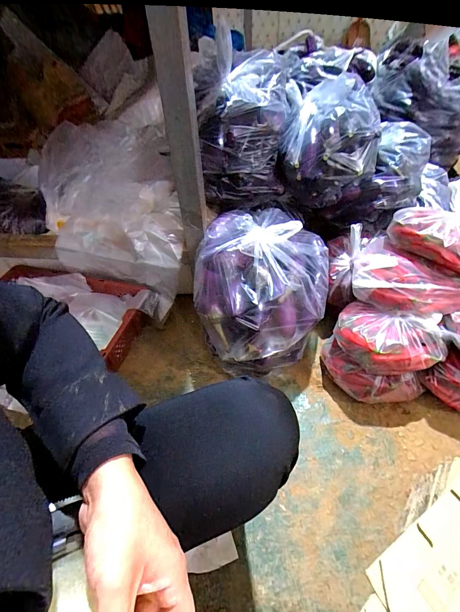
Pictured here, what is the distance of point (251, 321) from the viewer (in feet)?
1.926

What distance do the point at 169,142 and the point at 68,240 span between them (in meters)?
0.366

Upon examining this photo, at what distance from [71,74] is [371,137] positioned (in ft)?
3.152

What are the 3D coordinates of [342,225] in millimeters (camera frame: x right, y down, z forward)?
(321, -230, 829)

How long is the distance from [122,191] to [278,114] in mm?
441

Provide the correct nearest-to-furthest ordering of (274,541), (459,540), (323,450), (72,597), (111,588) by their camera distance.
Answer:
(111,588), (72,597), (459,540), (274,541), (323,450)

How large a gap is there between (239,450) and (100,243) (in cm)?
64.2

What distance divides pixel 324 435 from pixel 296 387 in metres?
0.127

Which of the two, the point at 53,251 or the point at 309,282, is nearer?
the point at 309,282

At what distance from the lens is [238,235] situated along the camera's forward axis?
0.637m

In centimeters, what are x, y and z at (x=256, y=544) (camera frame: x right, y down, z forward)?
(5.0, 44.4, 54.2)

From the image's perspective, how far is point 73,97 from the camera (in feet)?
3.351

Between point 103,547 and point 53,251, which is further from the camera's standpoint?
point 53,251

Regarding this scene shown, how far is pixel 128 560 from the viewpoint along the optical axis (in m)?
0.186

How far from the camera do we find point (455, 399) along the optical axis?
25.15 inches

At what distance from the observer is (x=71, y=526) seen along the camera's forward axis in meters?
0.251

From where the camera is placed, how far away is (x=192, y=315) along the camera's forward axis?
94.7 centimetres

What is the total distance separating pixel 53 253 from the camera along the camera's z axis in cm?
78.8

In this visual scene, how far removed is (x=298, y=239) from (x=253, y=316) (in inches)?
9.61

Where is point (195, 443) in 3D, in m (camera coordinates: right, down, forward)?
(-0.041, 0.161, 0.341)

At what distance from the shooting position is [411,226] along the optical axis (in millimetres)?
637

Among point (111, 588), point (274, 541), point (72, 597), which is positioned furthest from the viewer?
point (274, 541)

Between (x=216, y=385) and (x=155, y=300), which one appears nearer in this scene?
(x=216, y=385)
